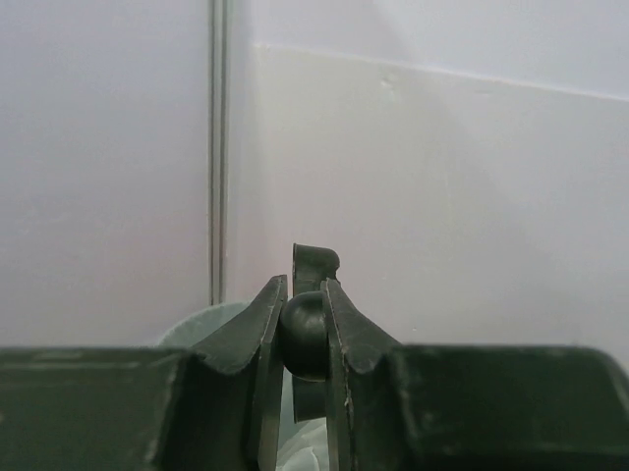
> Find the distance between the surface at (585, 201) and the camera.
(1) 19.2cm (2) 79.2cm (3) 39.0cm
3
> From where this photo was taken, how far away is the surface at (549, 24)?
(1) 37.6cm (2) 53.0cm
1
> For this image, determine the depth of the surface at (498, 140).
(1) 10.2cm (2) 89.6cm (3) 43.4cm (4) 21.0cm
3
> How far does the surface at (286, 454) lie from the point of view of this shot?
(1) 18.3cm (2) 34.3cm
2
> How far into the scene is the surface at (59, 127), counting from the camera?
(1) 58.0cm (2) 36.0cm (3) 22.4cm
1
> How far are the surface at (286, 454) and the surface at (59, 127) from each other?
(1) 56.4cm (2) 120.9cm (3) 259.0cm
1
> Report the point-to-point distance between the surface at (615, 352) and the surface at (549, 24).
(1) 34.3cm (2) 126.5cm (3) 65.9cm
1
